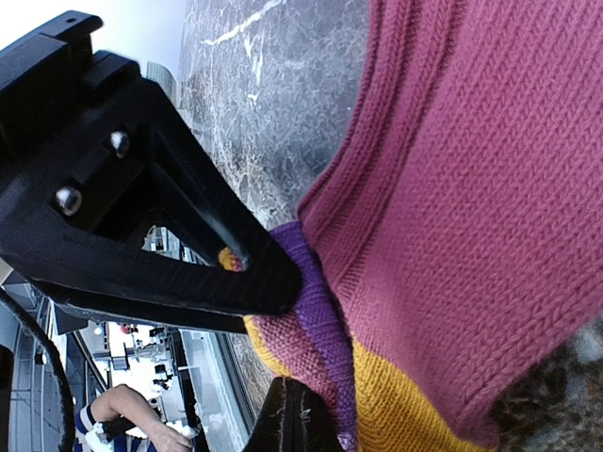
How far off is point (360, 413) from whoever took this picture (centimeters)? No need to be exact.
It's about 7 cm away.
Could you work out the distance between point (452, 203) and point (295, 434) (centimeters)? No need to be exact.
Estimated: 6 cm.
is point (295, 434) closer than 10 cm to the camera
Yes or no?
yes
